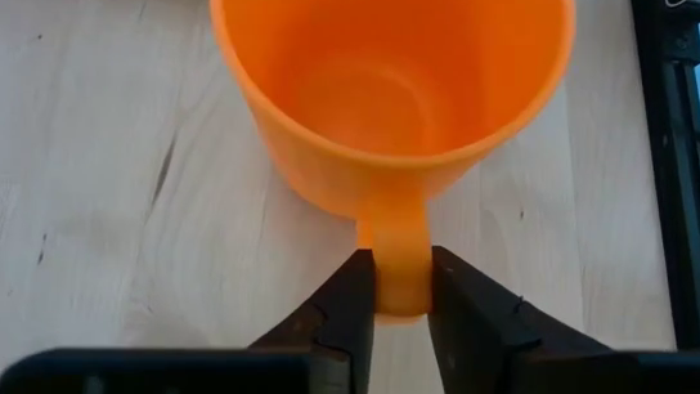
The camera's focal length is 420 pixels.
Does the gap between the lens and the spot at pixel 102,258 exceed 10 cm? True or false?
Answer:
true
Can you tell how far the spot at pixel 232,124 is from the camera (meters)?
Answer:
0.178
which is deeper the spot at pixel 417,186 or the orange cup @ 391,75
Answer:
orange cup @ 391,75
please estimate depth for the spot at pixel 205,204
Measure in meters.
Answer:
0.167
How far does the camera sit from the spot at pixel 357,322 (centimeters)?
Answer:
6.7
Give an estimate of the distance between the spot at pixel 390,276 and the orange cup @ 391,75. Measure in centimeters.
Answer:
10.2
